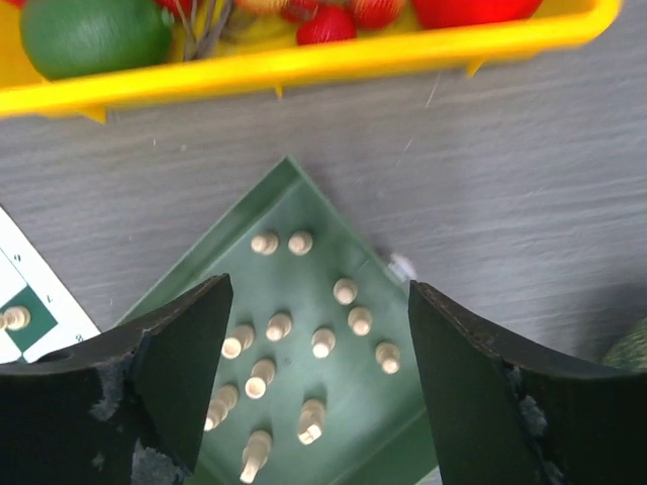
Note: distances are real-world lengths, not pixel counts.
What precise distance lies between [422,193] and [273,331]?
0.443 ft

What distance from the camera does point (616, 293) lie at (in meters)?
0.265

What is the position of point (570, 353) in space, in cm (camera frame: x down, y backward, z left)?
(7.6, -26.8, -16.8)

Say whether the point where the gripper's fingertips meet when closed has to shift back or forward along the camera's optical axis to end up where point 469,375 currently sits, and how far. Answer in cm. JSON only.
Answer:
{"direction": "back", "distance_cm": 6.1}

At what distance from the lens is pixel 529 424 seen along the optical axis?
6.3 cm

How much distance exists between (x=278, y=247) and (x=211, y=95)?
0.115 m

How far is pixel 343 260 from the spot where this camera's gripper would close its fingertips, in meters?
0.124

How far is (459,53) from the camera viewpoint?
0.688 feet

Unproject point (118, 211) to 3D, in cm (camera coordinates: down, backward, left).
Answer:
(-2.2, -28.2, 14.8)

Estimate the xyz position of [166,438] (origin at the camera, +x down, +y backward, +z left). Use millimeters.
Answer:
(46, -93, 38)

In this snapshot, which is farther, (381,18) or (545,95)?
(545,95)

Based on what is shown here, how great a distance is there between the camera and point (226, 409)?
26.5cm

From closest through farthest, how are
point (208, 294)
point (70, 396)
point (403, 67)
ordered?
point (70, 396) → point (208, 294) → point (403, 67)

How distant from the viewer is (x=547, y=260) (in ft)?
0.875

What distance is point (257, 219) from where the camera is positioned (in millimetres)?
274

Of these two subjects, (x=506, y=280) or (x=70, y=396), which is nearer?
(x=70, y=396)

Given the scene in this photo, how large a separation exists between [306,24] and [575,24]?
145 mm

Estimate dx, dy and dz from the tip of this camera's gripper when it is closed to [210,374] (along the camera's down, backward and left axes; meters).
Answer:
(0.025, 0.021, 0.034)

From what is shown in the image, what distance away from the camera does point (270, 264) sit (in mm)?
276

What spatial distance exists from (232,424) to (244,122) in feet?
0.700

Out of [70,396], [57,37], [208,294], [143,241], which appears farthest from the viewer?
[143,241]

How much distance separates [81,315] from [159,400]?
240 millimetres

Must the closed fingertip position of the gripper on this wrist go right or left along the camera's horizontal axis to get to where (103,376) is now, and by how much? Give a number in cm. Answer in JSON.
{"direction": "left", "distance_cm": 3.5}

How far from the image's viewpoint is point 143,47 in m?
0.228

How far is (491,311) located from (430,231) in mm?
69

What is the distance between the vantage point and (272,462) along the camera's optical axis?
10.96 inches

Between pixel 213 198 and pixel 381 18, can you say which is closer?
pixel 381 18
